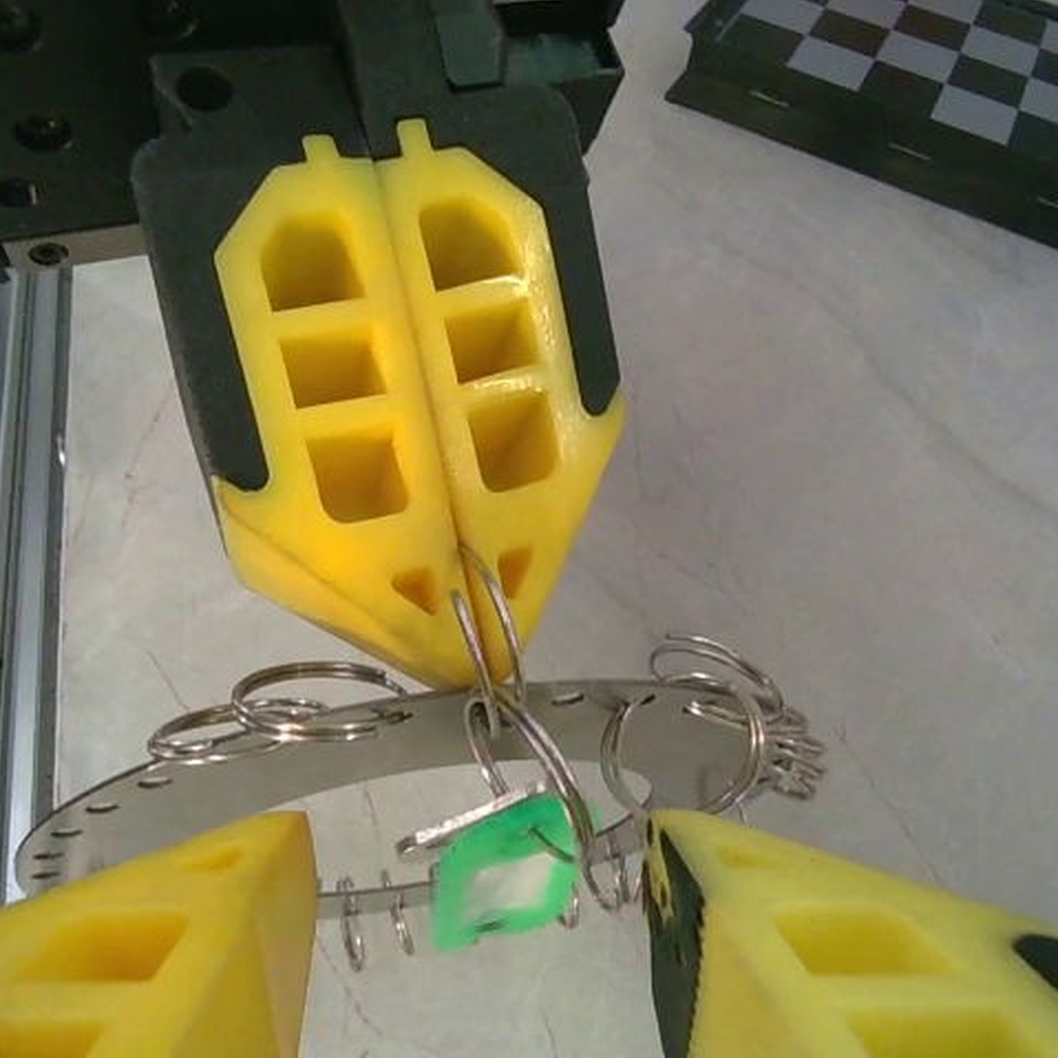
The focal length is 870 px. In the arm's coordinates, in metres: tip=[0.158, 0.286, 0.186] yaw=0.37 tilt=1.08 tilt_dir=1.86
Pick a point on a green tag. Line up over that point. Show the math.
Green tag: at (502, 882)
Going straight down, the gripper lands at: (442, 928)
Error right in the picture ≈ 0.008 m
Error up in the picture ≈ 0.005 m
Picture right, in the arm's axes = (cos(yaw), sin(yaw)) = (cos(0.37), sin(0.37)) = (0.932, 0.362)
Picture up, in the arm's axes = (-sin(yaw), cos(yaw)) = (-0.362, 0.932)
Move = error right · picture right + error up · picture up = 0.008 · (0.932, 0.362) + 0.005 · (-0.362, 0.932) = (0.006, 0.008) m
Target = tip + move = (0.158, 0.286) + (0.006, 0.008) = (0.164, 0.294) m
Length of the move = √(0.006² + 0.008²) = 0.010 m
Lined up before the move (within 0.02 m)? 0.010 < 0.02, so yes
